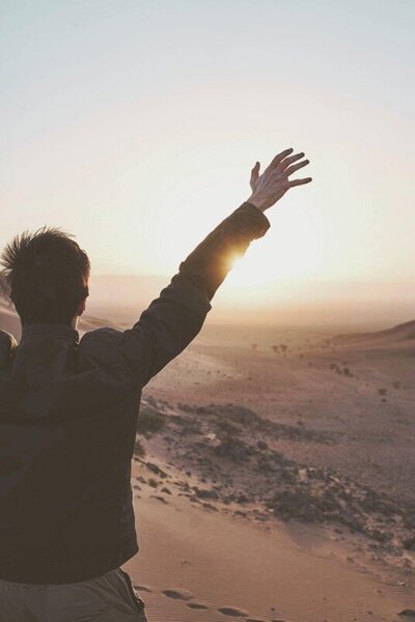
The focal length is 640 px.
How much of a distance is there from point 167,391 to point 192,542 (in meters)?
15.0

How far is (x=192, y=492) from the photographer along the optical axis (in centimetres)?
914

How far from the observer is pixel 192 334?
5.98 feet

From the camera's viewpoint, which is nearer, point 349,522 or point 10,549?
point 10,549

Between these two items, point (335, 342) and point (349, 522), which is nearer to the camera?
point (349, 522)

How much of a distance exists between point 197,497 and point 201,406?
9.09 m

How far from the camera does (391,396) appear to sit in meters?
24.4

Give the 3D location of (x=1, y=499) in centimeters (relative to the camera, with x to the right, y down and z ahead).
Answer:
(-55, 50, 171)

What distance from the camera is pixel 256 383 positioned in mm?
26172

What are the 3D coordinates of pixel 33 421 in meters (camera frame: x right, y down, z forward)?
(-0.45, 0.29, 1.66)

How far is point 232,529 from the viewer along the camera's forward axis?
742 cm

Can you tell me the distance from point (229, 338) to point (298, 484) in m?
53.1

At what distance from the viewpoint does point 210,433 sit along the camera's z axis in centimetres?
1405

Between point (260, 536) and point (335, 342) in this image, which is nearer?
point (260, 536)

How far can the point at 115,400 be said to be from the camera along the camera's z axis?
5.54 feet

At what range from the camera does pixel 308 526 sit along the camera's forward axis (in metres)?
8.19

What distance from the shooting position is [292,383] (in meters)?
26.7

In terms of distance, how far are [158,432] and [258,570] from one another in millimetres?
7370

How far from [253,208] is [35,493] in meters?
1.07

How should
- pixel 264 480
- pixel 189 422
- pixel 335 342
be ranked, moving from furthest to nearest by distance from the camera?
pixel 335 342 → pixel 189 422 → pixel 264 480

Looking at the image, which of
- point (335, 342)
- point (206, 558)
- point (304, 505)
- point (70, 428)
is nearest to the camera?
point (70, 428)

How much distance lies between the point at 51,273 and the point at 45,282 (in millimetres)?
31

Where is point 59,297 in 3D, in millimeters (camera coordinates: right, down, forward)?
(-406, -38, 1758)
